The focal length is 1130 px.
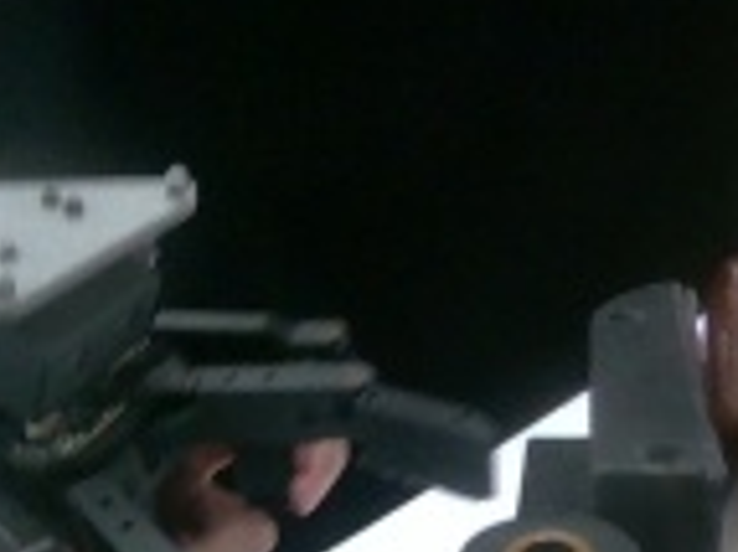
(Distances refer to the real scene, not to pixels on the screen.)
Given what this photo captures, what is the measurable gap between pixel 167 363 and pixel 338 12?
0.935 m

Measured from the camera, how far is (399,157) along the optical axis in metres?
1.262

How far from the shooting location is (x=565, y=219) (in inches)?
52.21

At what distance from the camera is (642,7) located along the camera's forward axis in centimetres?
130.4

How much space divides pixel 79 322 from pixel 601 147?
3.560ft

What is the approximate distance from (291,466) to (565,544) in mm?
271

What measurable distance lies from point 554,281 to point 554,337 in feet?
0.230

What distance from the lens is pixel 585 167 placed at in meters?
1.321

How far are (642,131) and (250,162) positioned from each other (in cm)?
46.2

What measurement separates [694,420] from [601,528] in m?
0.014

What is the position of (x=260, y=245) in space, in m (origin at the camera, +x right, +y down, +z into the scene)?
(-0.106, -0.032, 1.239)

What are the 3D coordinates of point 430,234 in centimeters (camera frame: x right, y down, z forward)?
(7.4, -4.7, 128.7)

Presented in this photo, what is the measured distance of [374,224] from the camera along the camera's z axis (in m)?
1.267

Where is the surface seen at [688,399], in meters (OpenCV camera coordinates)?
(0.025, 0.010, 0.084)

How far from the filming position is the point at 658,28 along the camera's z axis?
1314 mm

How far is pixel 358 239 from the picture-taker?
49.83 inches

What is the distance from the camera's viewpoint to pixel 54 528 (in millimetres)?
294

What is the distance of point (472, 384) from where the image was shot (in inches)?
52.32
